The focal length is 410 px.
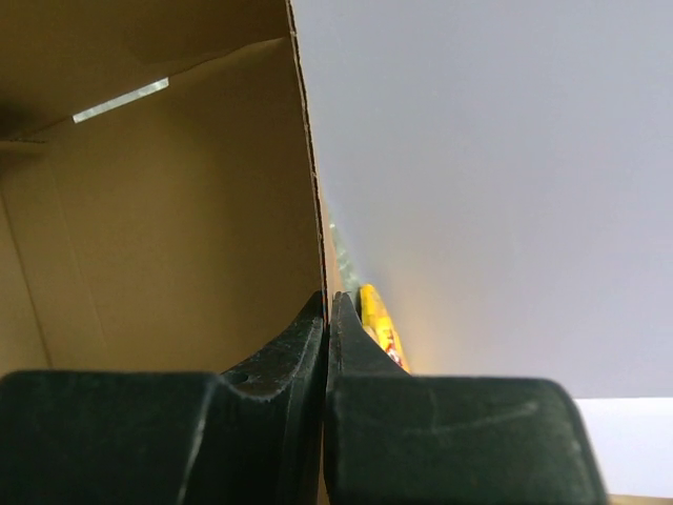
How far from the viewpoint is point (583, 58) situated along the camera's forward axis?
426 mm

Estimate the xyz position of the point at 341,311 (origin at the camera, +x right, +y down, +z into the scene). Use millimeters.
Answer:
(-1, 18, 118)

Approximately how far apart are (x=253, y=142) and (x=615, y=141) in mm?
447

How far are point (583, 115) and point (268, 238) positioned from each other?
42.4cm

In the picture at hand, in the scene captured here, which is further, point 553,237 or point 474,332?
point 474,332

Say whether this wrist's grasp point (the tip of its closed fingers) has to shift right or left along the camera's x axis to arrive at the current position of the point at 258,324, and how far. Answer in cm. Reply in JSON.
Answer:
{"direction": "left", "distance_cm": 3.6}

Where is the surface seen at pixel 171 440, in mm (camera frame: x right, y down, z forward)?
(-13, 14, 31)

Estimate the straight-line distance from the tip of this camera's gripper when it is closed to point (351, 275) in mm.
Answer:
481

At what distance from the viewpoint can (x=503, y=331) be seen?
2.120ft

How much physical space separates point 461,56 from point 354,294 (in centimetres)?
34.9

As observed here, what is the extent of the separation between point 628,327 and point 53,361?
665 mm

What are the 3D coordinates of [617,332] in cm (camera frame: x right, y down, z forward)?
(39.2, 11.8, 58.8)

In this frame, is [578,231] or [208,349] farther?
[578,231]

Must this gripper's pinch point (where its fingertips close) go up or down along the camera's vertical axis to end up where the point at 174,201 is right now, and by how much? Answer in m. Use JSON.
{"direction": "up", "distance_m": 0.042}

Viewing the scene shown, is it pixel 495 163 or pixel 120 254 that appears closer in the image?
pixel 120 254

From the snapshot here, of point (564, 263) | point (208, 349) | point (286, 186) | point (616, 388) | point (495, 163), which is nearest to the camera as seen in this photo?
point (286, 186)

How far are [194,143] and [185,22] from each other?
0.051 metres

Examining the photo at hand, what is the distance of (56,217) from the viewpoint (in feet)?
0.703

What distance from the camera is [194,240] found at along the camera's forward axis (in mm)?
200

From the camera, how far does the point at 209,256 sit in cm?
20.0

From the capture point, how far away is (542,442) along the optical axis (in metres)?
0.030

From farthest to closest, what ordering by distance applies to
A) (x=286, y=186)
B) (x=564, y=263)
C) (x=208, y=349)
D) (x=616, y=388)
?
(x=616, y=388) > (x=564, y=263) > (x=208, y=349) > (x=286, y=186)

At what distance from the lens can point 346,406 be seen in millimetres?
32

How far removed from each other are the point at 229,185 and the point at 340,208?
42.2cm

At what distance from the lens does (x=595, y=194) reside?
0.496 m

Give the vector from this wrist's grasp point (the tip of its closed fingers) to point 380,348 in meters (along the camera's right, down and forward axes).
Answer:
(0.013, 0.003, -0.057)

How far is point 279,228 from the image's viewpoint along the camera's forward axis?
18.9 centimetres
